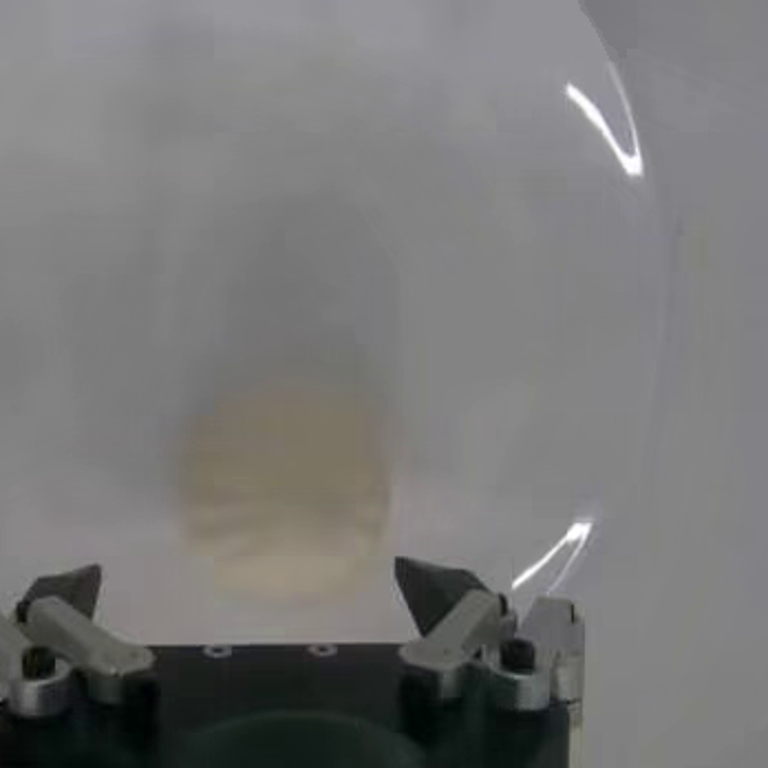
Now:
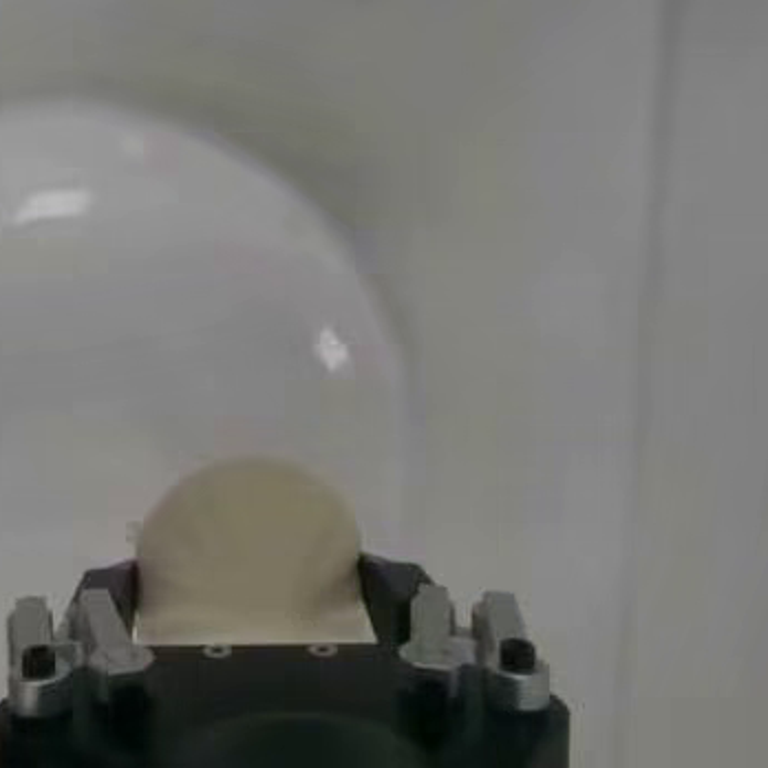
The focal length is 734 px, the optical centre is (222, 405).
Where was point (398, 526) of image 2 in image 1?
[660, 380]
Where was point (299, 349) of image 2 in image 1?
[559, 125]
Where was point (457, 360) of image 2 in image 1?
[742, 163]
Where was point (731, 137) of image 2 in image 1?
out of view
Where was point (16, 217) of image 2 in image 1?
out of view
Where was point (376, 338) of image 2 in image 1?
[641, 128]
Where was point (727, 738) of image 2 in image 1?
out of view
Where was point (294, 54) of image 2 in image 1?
out of view
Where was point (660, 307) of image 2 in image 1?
out of view
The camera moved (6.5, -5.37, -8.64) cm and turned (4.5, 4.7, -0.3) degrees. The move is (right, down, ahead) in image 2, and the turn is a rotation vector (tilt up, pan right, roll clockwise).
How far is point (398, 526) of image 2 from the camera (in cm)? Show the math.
Match in image 1: (660, 380)
Lens distortion: small
With the camera's turn undone = (660, 380) rotated by (-4.5, -4.7, 0.3) degrees = (582, 440)
Disparity in x = 582 - 398 = 184 px
Pixels from centre = 582 - 222 = 360 px
Depth = (focal length * move right - pixels from centre * move ahead) / disparity = (734 * 6.5 - 360 * (-8.64)) / 184 = (4771 - (-3110.4)) / 184 = 7881.4 / 184 = 42.8 cm
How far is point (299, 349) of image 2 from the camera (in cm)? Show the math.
Match in image 1: (559, 125)
Lens distortion: small
With the camera's turn undone = (559, 125) rotated by (-4.5, -4.7, 0.3) degrees = (482, 199)
Disparity in x = 482 - 299 = 183 px
Pixels from centre = 482 - 222 = 260 px
Depth = (focal length * move right - pixels from centre * move ahead) / disparity = (734 * 6.5 - 260 * (-8.64)) / 183 = (4771 - (-2246.4)) / 183 = 7017.4 / 183 = 38.3 cm
